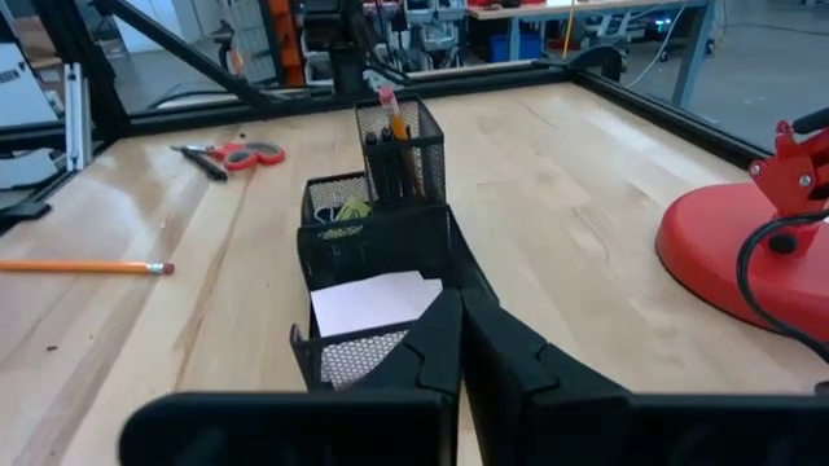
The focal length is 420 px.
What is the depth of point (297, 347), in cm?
19.4
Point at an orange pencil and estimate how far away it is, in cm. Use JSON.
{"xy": [9, 266], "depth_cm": 34.8}
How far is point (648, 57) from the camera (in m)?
3.38
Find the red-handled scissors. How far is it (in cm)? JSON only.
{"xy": [240, 155], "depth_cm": 50.2}
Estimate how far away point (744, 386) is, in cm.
21.4
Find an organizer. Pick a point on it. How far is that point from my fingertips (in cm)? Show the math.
Where the fingertips would meet: pixel (456, 305), depth ~ 10.9 cm
Organizer: pixel (404, 162), depth ~ 26.6 cm
Ahead = object depth - fingertip depth = 26.6 - 10.9 = 15.7 cm
Right of the fingertips ~ -1.8 cm
Down from the fingertips ~ -6.3 cm
Total distance = sqrt(ahead**2 + right**2 + down**2) = sqrt(15.7**2 + (-1.8)**2 + (-6.3)**2) = 17.0 cm
